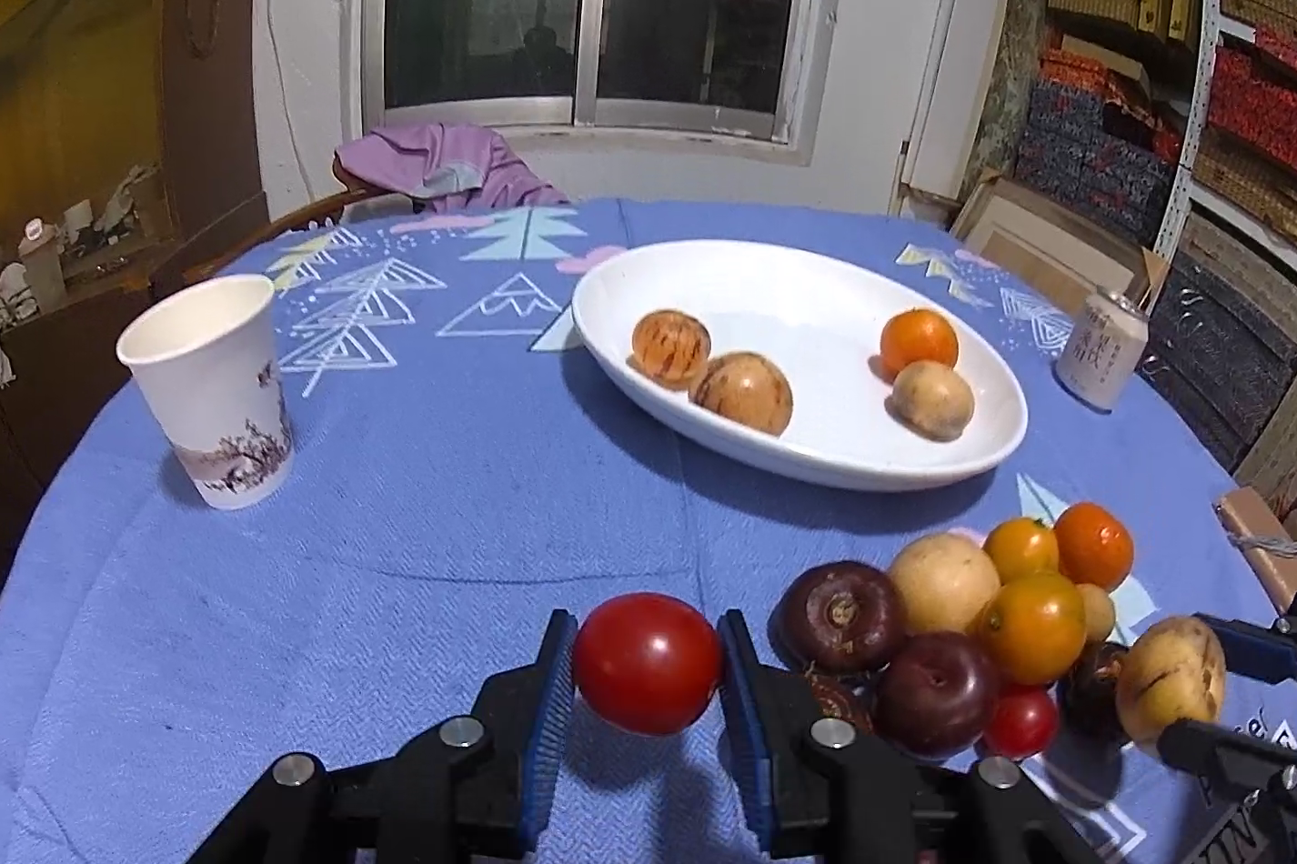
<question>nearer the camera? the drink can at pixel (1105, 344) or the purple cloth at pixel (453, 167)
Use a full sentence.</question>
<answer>Between the drink can at pixel (1105, 344) and the purple cloth at pixel (453, 167), the one closer to the camera is the drink can.</answer>
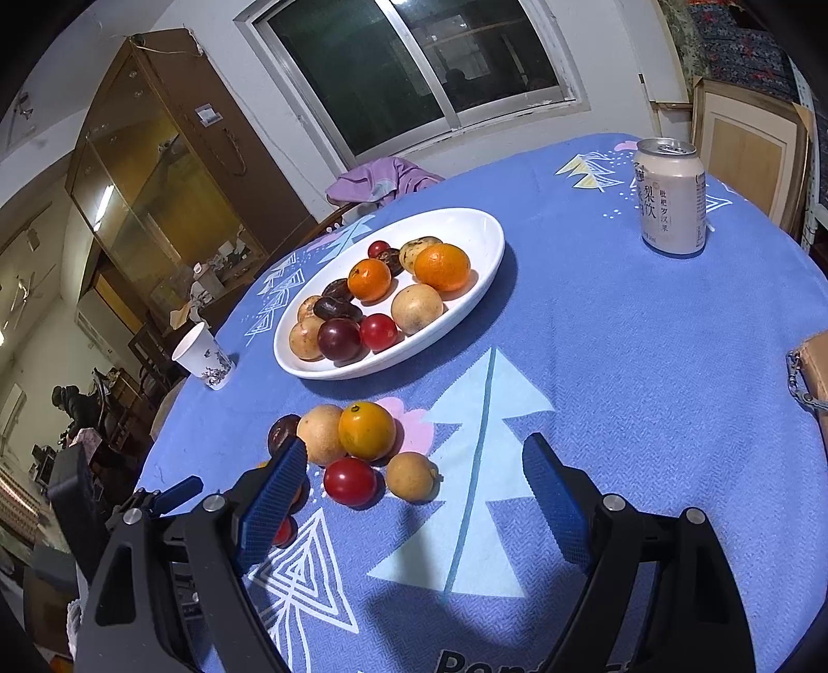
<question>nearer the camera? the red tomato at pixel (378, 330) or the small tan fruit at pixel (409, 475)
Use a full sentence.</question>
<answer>Between the red tomato at pixel (378, 330) and the small tan fruit at pixel (409, 475), the one closer to the camera is the small tan fruit.</answer>
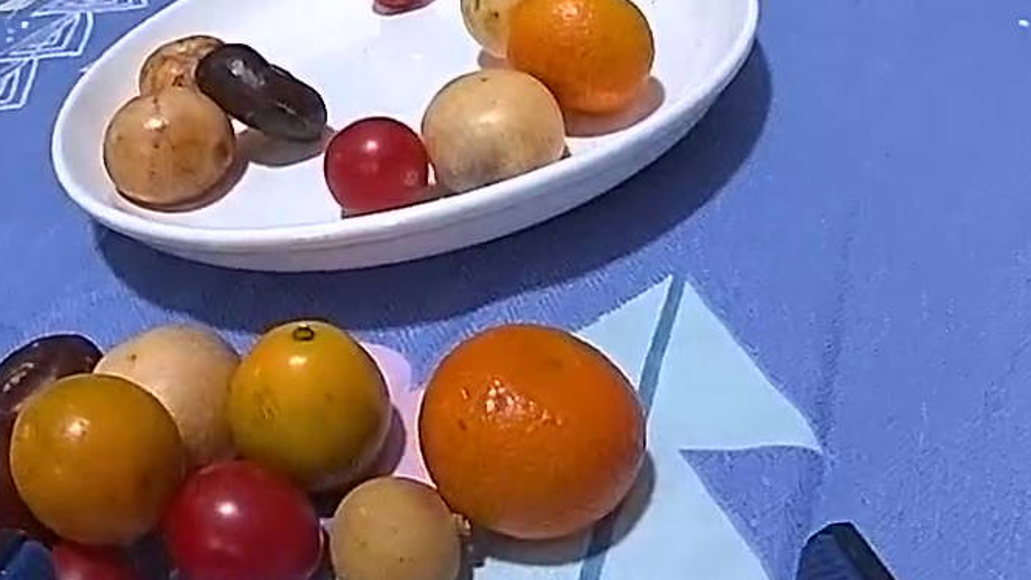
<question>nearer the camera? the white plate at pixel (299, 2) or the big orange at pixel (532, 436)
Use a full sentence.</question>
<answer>Between the white plate at pixel (299, 2) and the big orange at pixel (532, 436), the one closer to the camera is the big orange.</answer>
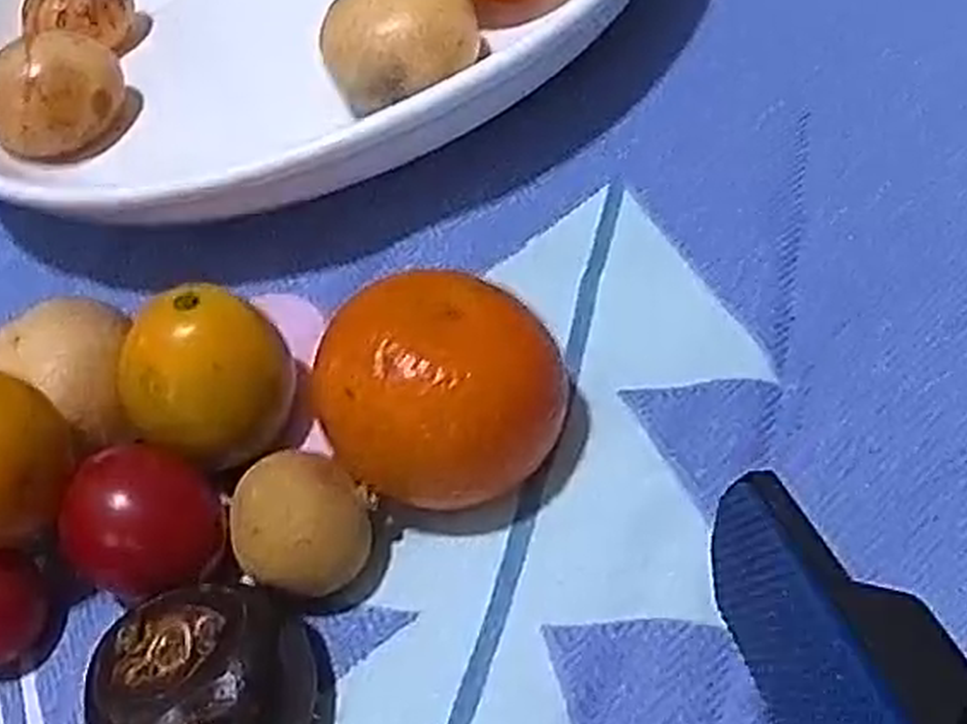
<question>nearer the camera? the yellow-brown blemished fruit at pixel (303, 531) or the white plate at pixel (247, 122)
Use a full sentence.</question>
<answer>Between the yellow-brown blemished fruit at pixel (303, 531) and the white plate at pixel (247, 122), the one closer to the camera is the yellow-brown blemished fruit.</answer>
